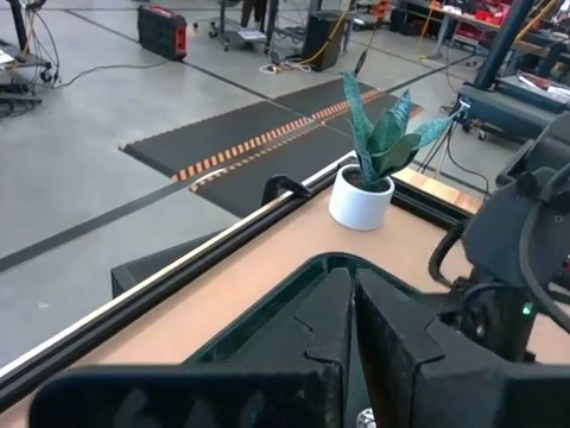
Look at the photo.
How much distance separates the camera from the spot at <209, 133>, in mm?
It's roughly 2871 millimeters from the lens.
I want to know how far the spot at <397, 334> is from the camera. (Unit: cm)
It's roughly 6.5 centimeters from the lens.
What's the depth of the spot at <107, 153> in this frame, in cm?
Around 250.3 centimeters.
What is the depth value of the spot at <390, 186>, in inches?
I'd say 25.5 inches.
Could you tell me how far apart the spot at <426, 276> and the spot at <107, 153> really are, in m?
About 2.383 meters, straight-line.
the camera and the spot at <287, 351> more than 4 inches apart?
no
